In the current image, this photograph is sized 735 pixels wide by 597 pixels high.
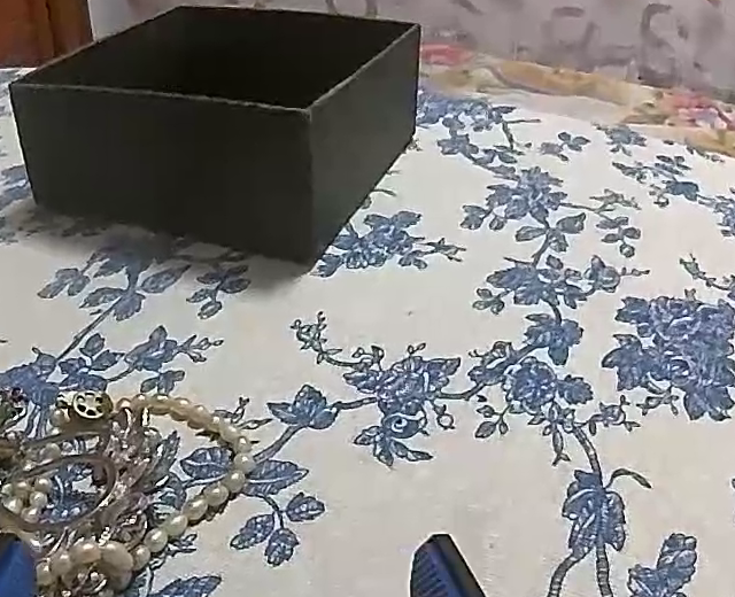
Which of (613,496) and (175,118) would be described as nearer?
(613,496)

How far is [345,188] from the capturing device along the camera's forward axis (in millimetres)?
256

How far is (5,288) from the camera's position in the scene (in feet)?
0.750

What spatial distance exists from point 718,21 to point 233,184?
2.067 meters

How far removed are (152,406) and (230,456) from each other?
0.091ft

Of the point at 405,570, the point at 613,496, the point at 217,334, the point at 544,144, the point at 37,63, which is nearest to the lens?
the point at 405,570

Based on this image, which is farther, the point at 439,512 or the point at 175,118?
the point at 175,118

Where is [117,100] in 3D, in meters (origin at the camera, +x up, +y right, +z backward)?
(0.071, -0.084, -0.229)

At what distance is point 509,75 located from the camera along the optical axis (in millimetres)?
1281

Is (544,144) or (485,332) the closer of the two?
(485,332)

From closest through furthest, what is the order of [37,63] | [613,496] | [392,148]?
1. [613,496]
2. [392,148]
3. [37,63]

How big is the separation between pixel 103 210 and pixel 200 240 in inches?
1.73

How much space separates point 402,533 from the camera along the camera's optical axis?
0.159 m

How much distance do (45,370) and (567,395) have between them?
155 millimetres

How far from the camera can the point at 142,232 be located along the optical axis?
0.260 m

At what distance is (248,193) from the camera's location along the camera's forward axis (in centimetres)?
23.4

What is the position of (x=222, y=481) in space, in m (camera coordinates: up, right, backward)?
(-0.044, -0.035, -0.165)

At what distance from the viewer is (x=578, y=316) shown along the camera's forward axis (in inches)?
9.10

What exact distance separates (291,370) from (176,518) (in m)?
0.060

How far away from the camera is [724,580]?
14.9 centimetres

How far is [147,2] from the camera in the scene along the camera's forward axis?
2.184 metres

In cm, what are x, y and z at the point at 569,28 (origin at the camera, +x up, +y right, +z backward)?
(80.4, 62.6, -195.5)

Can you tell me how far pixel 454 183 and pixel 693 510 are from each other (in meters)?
0.177
